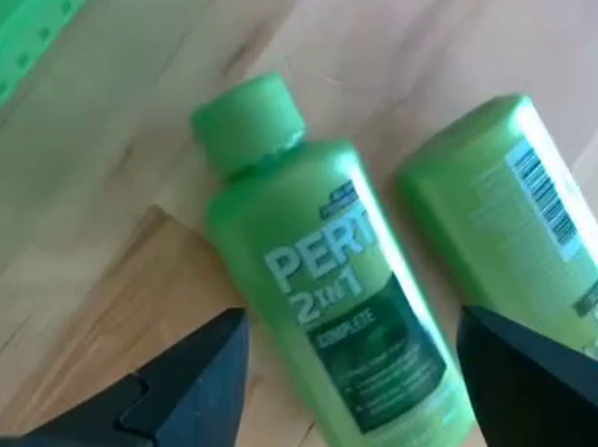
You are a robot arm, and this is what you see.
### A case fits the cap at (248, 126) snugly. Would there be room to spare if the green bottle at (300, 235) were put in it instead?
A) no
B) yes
A) no

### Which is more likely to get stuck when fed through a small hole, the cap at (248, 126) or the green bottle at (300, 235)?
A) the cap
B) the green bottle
B) the green bottle

